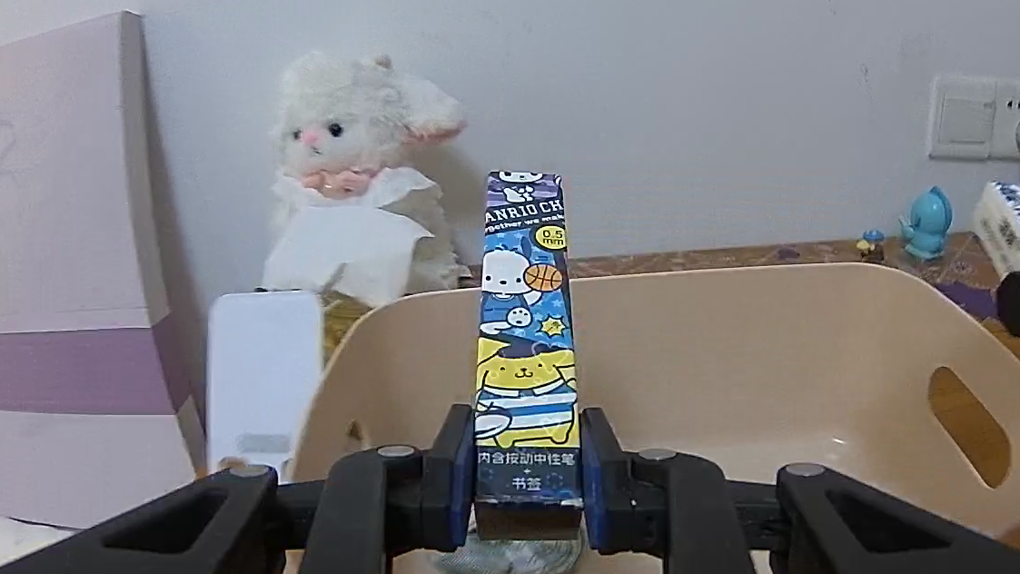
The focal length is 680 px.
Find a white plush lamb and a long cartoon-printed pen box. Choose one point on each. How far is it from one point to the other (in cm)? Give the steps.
White plush lamb: pixel (358, 222), depth ≈ 44.9 cm
Long cartoon-printed pen box: pixel (529, 489), depth ≈ 12.6 cm
Gap in the image plane ≈ 13.8 cm
Depth gap = 44.9 - 12.6 = 32.3 cm
Straight-line distance = √(gap in the image plane² + depth gap²) = √(13.8² + 32.3²) = 35.1 cm
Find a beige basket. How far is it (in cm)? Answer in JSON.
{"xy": [757, 371], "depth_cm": 36.3}
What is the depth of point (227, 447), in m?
0.319
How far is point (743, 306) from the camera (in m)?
0.350
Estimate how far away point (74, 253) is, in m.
0.540
